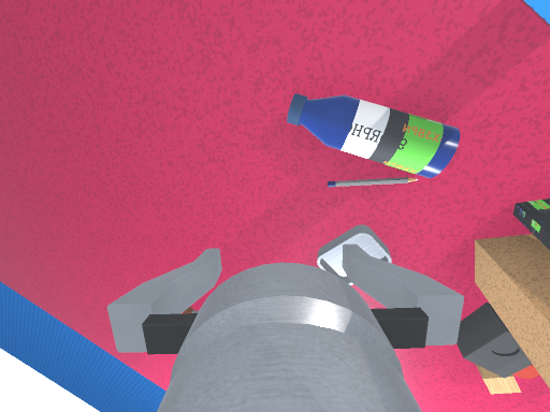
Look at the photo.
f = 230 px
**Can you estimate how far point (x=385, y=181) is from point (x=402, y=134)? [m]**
0.08

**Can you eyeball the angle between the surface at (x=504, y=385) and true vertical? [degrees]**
90

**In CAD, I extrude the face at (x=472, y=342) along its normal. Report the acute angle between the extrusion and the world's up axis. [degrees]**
90

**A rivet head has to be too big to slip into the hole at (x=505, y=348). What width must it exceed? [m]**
0.03

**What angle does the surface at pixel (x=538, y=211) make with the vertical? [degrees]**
10

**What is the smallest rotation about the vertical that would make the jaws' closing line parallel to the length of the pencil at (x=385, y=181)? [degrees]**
6

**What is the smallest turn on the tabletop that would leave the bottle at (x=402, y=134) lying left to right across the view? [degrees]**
15

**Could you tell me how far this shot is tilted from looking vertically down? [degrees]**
29

